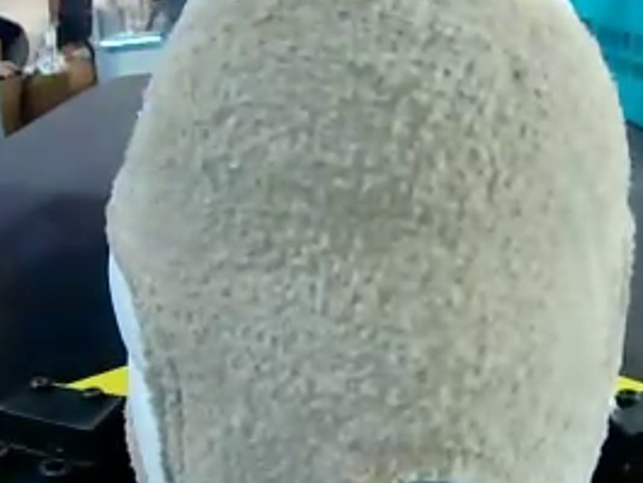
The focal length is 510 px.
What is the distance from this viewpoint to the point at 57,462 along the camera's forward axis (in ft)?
0.23

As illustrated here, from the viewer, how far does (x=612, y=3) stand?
0.42 metres

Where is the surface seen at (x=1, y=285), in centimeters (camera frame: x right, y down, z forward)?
(-15.8, 2.7, 21.7)

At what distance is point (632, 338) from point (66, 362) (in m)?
0.21

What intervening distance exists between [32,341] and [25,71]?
1927mm

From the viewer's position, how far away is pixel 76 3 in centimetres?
167.1

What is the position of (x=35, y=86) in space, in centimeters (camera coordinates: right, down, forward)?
(-105.3, -52.3, 158.4)

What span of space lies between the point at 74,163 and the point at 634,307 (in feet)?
1.30

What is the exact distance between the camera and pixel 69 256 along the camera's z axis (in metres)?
0.24

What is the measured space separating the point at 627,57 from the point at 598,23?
0.220 feet

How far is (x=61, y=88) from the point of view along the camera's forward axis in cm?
162.0

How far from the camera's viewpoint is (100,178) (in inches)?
13.74

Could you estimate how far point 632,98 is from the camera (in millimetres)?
422

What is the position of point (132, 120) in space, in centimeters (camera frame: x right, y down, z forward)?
(-20.4, -12.4, 50.9)

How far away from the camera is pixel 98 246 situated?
0.836ft

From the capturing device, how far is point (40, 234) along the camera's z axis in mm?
266
